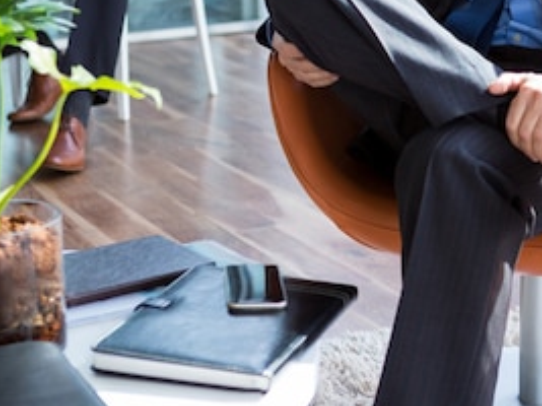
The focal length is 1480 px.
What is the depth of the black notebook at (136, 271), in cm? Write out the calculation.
Opposite edges: (64, 284), (204, 253)
Actual size ≈ 16.6 cm
Size in pixels = √((204 − 64)² + (284 − 253)²) = 143 px
Depth = focal length × actual size ÷ size in pixels = 1480 × 16.6 ÷ 143 = 171.8 cm
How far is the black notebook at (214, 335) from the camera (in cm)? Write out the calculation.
Opposite edges: (91, 365), (356, 289)
Actual size ≈ 27.8 cm
Size in pixels = √((356 − 91)² + (365 − 289)²) = 276 px
Depth = focal length × actual size ÷ size in pixels = 1480 × 27.8 ÷ 276 = 149.1 cm
